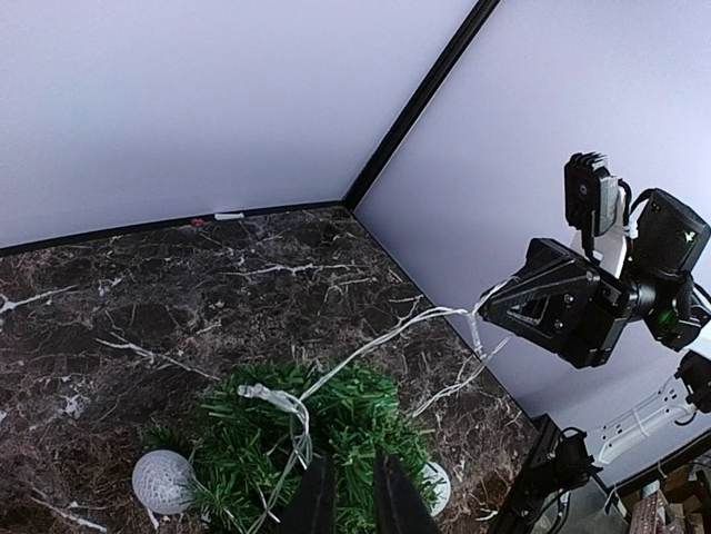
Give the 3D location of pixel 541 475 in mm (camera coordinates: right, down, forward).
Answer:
(352, 372, 554)

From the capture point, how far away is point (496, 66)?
2.301ft

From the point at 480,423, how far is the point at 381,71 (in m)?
0.705

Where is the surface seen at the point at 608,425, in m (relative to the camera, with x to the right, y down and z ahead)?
(0.425, 0.254, 0.480)

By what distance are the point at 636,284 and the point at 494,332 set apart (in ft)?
1.944

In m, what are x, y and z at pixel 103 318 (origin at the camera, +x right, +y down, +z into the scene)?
(-0.313, 0.065, 0.422)

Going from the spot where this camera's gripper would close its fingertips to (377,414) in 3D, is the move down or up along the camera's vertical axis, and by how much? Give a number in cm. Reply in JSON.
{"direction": "down", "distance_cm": 2.0}

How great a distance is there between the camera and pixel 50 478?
263 mm

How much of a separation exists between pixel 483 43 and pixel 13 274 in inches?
37.85

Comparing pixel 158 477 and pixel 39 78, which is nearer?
pixel 158 477

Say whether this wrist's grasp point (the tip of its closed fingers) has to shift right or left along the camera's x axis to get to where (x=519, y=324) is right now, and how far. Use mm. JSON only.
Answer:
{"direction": "right", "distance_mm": 116}

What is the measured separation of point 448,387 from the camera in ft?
2.191

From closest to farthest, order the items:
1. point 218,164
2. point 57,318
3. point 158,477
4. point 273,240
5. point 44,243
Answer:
point 158,477 < point 57,318 < point 44,243 < point 218,164 < point 273,240

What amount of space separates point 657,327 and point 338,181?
76.2 cm

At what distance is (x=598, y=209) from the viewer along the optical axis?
0.699 ft

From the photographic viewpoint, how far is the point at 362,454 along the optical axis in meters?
0.168

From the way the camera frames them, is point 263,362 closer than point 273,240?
Yes

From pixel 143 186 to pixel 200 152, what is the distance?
10.7cm

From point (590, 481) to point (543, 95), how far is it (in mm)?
863

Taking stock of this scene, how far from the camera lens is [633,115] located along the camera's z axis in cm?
54.4

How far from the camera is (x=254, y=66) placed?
50.6cm

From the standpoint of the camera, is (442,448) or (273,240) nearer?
(442,448)

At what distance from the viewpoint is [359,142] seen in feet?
2.772

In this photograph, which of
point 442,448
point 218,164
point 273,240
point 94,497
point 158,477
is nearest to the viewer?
point 158,477

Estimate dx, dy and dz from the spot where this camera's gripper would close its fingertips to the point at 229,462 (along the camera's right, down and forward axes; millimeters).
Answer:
(-69, 56, 99)

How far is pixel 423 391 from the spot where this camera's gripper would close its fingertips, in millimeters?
576

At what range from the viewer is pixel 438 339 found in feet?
2.470
